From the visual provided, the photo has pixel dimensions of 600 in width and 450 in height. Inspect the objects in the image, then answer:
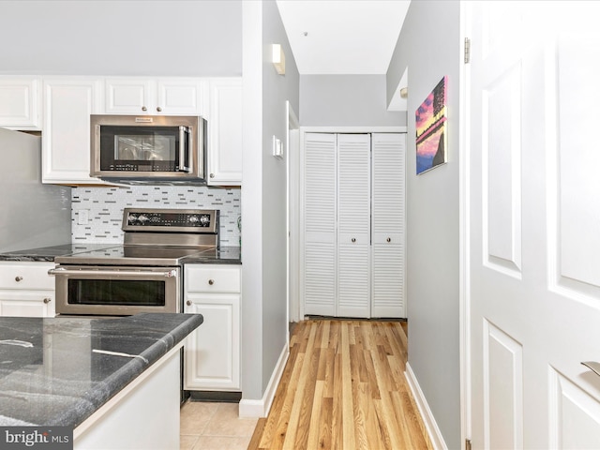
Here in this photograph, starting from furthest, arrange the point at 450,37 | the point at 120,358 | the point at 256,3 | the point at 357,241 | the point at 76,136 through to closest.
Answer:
the point at 357,241
the point at 76,136
the point at 256,3
the point at 450,37
the point at 120,358

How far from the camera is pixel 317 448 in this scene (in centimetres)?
184

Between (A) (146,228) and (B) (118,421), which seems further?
(A) (146,228)

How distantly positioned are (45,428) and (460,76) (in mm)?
1692

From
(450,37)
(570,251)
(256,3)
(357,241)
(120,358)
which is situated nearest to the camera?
(120,358)

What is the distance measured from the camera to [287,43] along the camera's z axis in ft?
10.1

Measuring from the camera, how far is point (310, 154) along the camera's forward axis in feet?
13.0

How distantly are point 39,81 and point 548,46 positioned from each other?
122 inches

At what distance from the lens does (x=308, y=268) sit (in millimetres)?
4035

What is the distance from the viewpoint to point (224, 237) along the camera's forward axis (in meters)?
2.98

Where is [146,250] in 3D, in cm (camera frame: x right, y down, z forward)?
(-110, 18, 261)

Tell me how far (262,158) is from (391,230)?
2229 millimetres

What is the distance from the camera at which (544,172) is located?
3.11 feet

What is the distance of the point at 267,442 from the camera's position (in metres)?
1.89

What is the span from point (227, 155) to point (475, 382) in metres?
2.02

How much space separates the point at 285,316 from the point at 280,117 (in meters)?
1.63

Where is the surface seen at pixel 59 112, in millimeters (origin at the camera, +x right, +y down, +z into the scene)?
(-1750, -815, 2654)

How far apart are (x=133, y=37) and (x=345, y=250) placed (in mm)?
2805

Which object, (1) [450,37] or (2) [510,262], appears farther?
(1) [450,37]

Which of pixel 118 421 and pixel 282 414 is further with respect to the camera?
pixel 282 414

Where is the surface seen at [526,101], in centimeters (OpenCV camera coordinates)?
(64, -35, 103)

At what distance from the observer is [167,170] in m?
2.47

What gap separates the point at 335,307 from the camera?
4.03 meters
